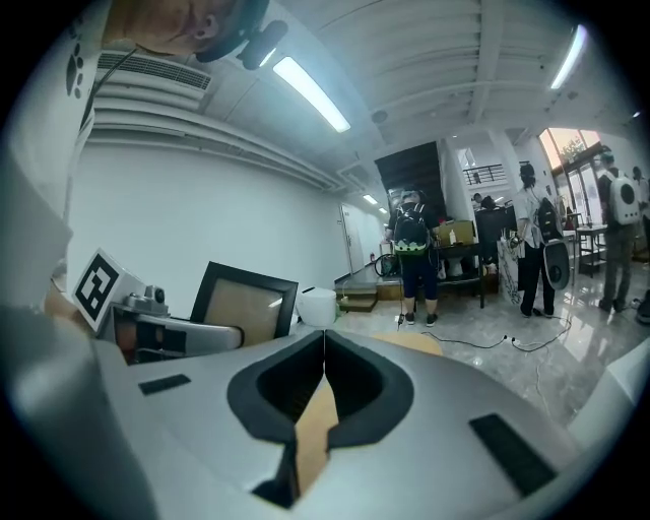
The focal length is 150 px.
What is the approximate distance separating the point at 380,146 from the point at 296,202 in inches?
70.13

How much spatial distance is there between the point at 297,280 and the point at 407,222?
174.5 cm

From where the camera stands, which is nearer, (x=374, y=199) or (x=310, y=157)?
(x=310, y=157)

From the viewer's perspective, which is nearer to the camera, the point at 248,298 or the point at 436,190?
the point at 248,298

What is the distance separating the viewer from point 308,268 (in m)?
2.630

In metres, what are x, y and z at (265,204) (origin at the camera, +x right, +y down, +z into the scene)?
(-0.867, -0.777, 2.084)

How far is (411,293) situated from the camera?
5.372ft

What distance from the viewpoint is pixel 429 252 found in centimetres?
142.8

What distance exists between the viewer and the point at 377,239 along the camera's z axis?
22.051 ft

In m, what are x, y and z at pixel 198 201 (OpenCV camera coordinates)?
(-1.371, -0.611, 1.327)

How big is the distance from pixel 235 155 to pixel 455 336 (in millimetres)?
3200

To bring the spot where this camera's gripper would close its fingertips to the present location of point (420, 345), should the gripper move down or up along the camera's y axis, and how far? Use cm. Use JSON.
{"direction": "down", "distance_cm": 41.4}

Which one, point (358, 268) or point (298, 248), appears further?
point (358, 268)

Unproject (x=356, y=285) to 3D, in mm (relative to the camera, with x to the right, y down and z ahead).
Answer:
(638, 560, 3005)

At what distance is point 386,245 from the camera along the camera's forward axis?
6.764m

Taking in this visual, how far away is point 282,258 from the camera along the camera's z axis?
7.230 feet

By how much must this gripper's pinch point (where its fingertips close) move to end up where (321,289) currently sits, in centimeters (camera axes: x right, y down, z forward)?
(-5.0, 43.8, 220.8)

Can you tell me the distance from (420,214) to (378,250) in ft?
18.309

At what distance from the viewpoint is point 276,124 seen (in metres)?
1.602

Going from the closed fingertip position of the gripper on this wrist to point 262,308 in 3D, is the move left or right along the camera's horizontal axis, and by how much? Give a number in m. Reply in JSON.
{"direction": "left", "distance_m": 0.063}

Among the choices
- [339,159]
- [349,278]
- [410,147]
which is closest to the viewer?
[410,147]

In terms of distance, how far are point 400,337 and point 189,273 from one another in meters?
1.836

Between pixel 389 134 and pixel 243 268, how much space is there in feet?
9.929

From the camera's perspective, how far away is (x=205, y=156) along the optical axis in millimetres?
1373

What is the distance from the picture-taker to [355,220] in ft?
15.930

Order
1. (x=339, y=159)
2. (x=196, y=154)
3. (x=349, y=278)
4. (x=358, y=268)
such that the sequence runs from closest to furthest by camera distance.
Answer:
(x=196, y=154), (x=339, y=159), (x=349, y=278), (x=358, y=268)

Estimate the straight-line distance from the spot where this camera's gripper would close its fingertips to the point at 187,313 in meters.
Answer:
1.696
